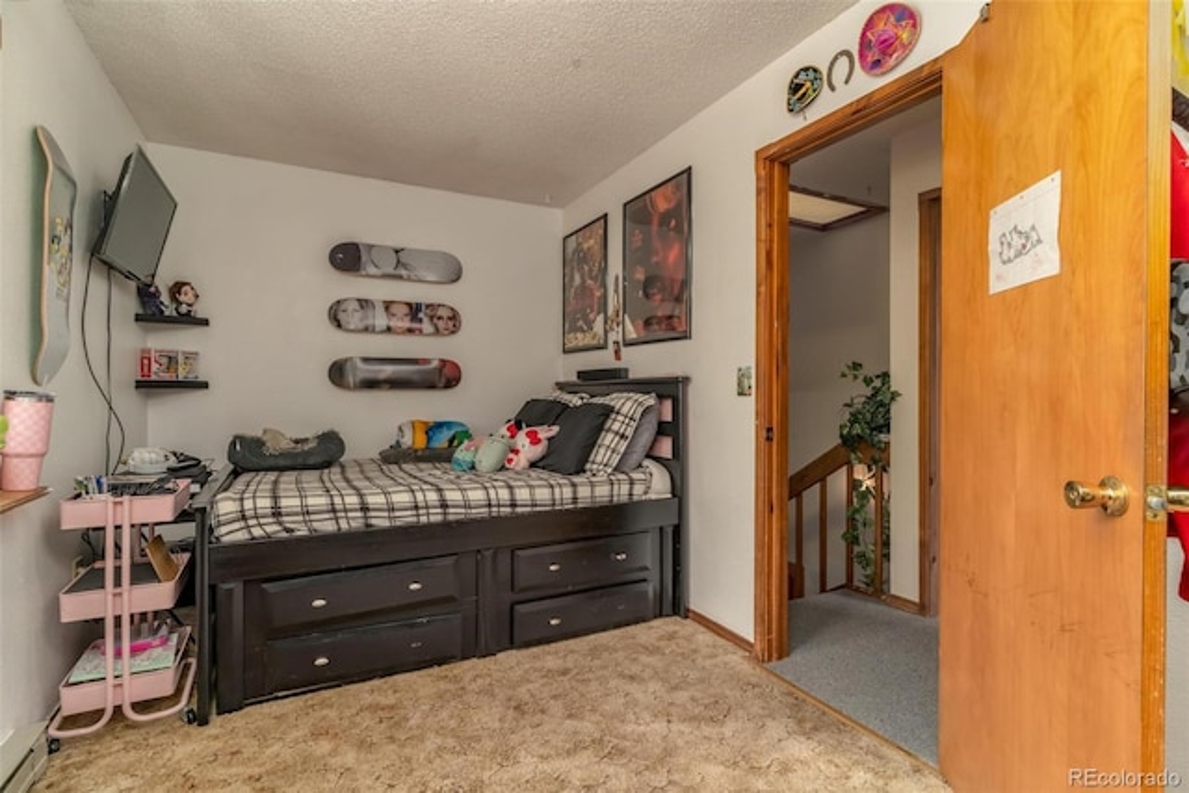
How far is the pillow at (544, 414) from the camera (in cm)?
344.3
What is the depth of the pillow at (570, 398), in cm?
346.9
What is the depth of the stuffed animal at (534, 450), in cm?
300.6
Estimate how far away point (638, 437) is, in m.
2.94
